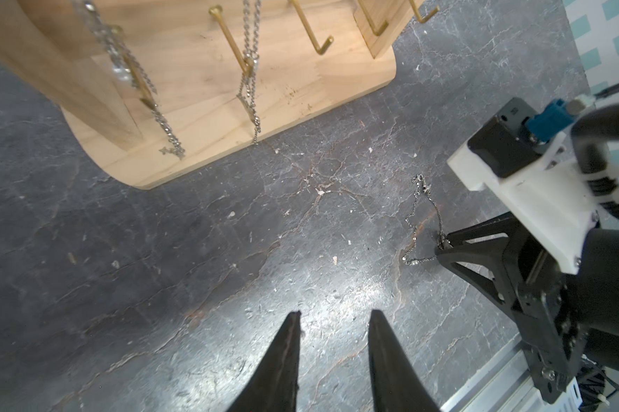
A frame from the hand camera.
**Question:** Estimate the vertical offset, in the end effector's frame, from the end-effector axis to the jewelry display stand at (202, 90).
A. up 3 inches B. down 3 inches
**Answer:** A

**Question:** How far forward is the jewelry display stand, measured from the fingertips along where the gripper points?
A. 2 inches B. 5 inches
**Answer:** B

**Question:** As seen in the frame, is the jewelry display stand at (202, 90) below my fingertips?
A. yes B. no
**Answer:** B

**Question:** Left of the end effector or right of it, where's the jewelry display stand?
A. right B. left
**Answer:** B

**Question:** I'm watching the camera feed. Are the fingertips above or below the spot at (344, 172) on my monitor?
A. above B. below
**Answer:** B

